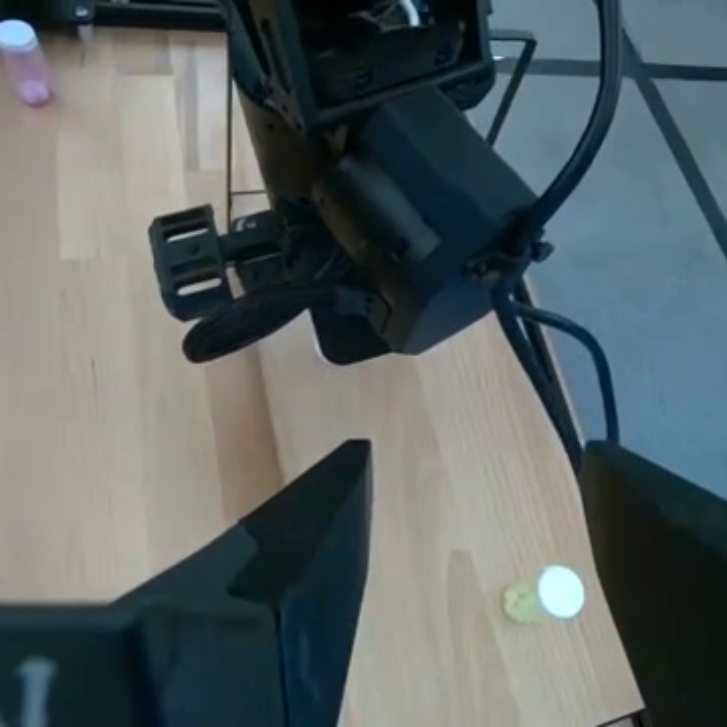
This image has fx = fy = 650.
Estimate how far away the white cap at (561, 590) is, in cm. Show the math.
True span: about 2.7 cm
Opposite edges: (561, 566), (561, 618)
Apparent span = 618 - 566 = 52 px
Depth = focal length * true span / apparent span = 650 * 2.7 / 52 = 33.8 cm
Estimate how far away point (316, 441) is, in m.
0.42
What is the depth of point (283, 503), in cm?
7.9
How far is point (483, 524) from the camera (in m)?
0.42
